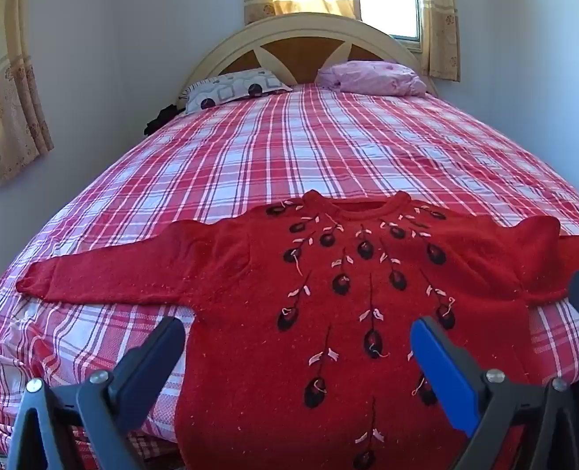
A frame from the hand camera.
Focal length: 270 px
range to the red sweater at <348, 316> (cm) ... 23.8
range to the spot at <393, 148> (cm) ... 55.2
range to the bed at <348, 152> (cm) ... 56.2
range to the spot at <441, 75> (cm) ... 134.4
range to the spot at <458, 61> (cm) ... 126.4
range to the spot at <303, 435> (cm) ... 16.1
